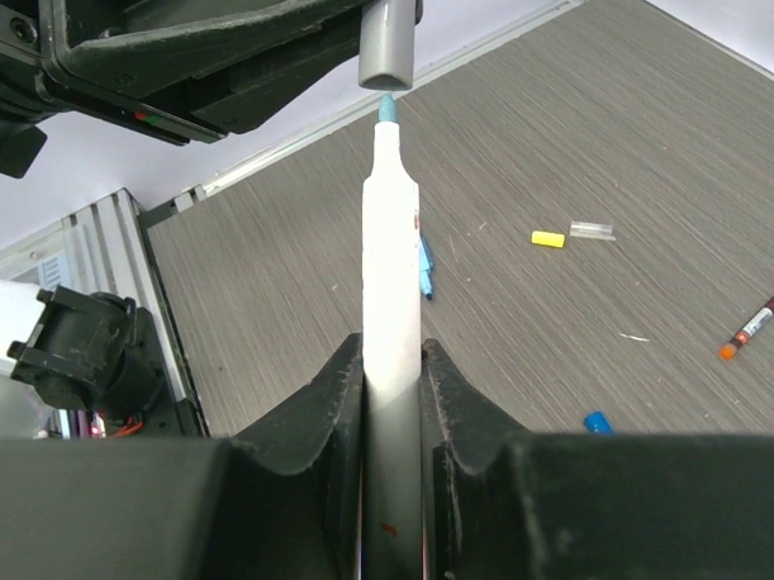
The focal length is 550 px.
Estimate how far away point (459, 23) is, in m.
0.787
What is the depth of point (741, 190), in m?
0.535
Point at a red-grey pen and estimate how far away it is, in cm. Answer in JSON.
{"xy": [768, 312], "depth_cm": 45.7}
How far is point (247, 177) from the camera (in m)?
0.689
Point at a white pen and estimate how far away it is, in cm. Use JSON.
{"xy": [392, 226], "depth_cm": 11.3}
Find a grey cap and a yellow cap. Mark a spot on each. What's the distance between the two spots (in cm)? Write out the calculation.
Grey cap: pixel (388, 42), depth ≈ 11.8 cm
Yellow cap: pixel (549, 238), depth ≈ 54.2 cm
Offset across the image ≈ 14.9 cm
Depth offset = 54.2 − 11.8 = 42.4 cm
Straight-line distance = √(offset across the image² + depth offset²) = √(14.9² + 42.4²) = 44.9 cm
